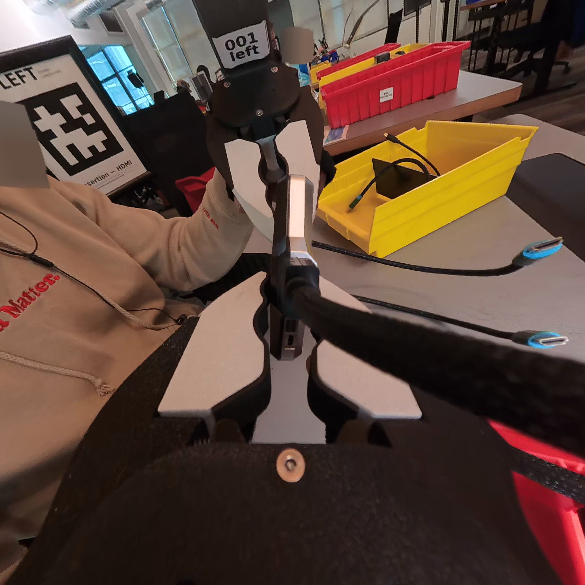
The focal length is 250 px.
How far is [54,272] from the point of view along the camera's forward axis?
12.64 inches

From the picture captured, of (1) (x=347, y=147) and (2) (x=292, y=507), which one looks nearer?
(2) (x=292, y=507)

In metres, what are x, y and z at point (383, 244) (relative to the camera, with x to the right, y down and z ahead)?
(0.145, -0.076, 0.392)

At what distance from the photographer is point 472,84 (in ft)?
2.439

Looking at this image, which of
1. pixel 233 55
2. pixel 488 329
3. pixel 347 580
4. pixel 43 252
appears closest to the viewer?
pixel 347 580

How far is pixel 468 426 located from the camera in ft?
0.200

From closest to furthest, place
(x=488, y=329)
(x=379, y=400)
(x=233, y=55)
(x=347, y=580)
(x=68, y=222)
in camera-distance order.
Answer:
(x=347, y=580) < (x=379, y=400) < (x=233, y=55) < (x=488, y=329) < (x=68, y=222)

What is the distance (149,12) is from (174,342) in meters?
7.914

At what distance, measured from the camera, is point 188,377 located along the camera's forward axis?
7.1 cm

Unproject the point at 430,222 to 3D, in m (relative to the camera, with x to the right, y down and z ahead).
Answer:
(0.225, -0.114, 0.403)

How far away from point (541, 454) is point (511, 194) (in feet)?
1.517

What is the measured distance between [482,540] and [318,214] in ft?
1.704

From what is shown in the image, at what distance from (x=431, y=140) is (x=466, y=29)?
5021 millimetres

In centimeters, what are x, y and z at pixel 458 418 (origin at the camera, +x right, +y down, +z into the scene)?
(4.2, 3.2, 6.3)

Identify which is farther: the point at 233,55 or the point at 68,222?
the point at 68,222

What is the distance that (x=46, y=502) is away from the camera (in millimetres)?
274

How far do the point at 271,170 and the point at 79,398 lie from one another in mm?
337

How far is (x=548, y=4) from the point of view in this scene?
2204mm

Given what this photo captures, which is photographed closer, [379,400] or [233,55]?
[379,400]

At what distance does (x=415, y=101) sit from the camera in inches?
30.96

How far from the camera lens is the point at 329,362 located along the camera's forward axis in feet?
0.253

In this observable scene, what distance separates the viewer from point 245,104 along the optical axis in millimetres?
195

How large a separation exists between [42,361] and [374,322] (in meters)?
0.381
